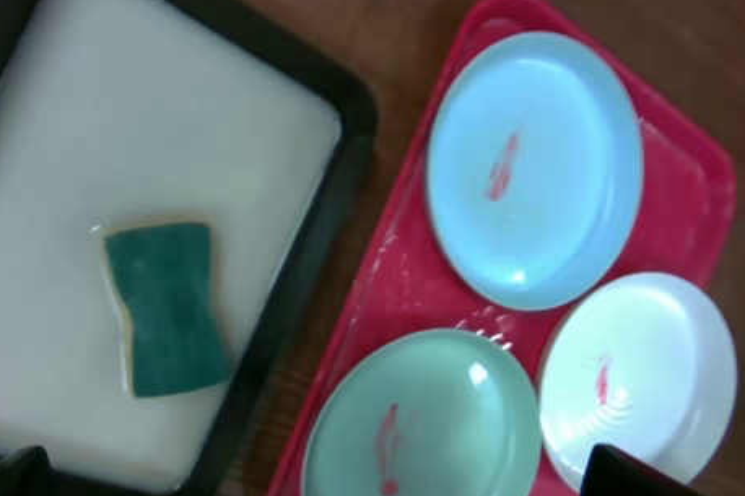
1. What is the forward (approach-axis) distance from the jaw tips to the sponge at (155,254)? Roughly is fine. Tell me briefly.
0.19 m or so.
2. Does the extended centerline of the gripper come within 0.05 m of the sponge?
No.
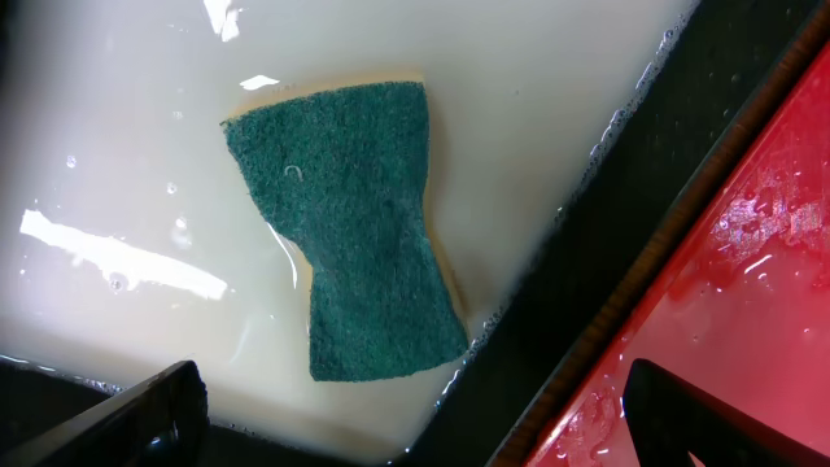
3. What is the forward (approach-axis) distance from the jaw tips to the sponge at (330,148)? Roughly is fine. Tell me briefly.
0.05 m or so.
